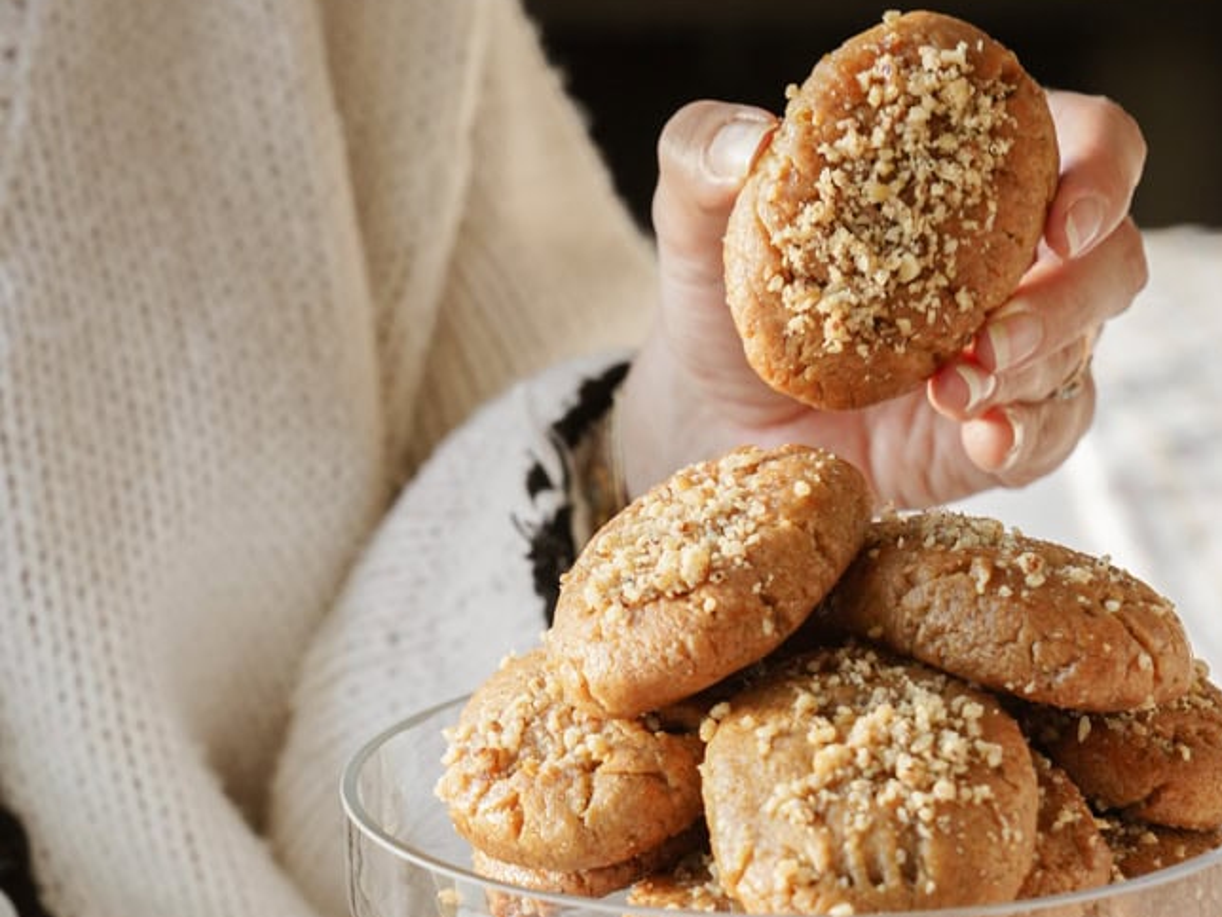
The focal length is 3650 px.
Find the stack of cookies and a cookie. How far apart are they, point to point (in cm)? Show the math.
Stack of cookies: pixel (835, 726), depth ≈ 66.9 cm
Cookie: pixel (888, 209), depth ≈ 71.1 cm
Gap in the image plane ≈ 10.1 cm
Depth gap = 71.1 − 66.9 = 4.2 cm
Total distance = √(gap in the image plane² + depth gap²) = √(10.1² + 4.2²) = 10.9 cm
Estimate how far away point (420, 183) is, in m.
1.052
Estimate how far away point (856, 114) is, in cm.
71.1
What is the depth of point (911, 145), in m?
0.709
